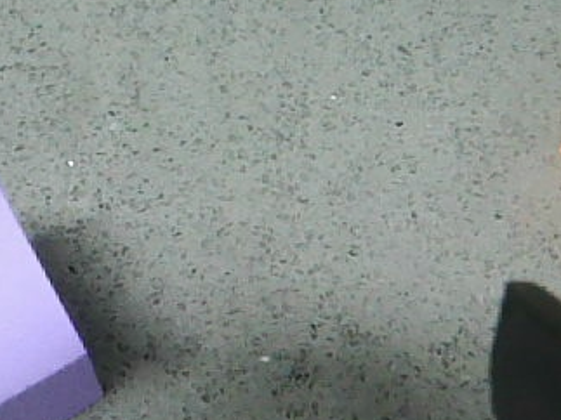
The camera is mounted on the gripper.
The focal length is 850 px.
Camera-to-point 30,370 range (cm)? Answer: 21.8 centimeters
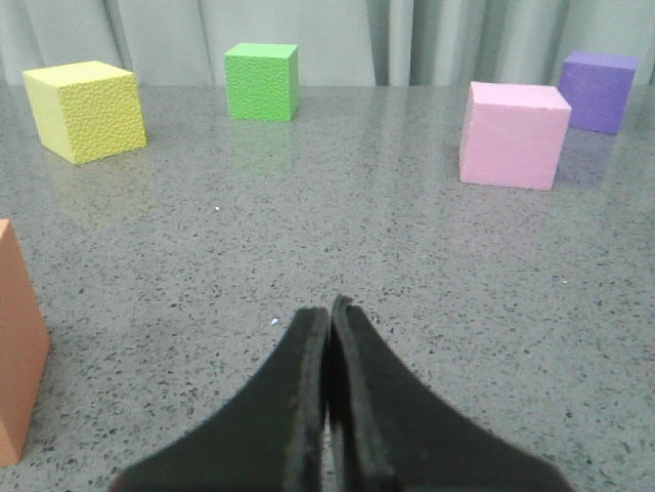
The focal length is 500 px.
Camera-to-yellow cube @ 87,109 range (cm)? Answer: 37.5 centimeters
